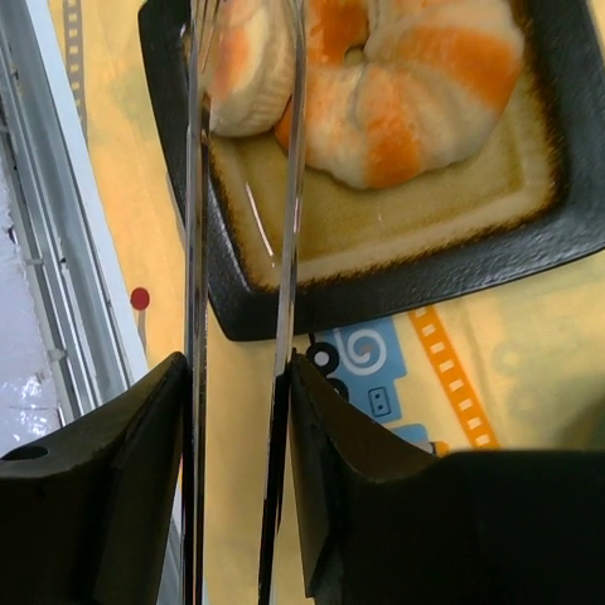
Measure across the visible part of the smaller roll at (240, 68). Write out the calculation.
Physical size ≈ 3.9 cm
Opposite edges: (204, 68), (293, 68)
Size in the image = 293 - 204 = 89 px
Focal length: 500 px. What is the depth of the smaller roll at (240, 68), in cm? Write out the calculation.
Distance from the camera = focal length × physical size / size in the image = 500 × 3.9 / 89 = 21.9 cm
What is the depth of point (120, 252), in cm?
30.4
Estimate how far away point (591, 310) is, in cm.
22.6
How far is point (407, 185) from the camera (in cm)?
24.1
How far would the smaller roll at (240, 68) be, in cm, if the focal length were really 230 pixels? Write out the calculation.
Distance from the camera = focal length × physical size / size in the image = 230 × 3.9 / 89 = 10.1 cm
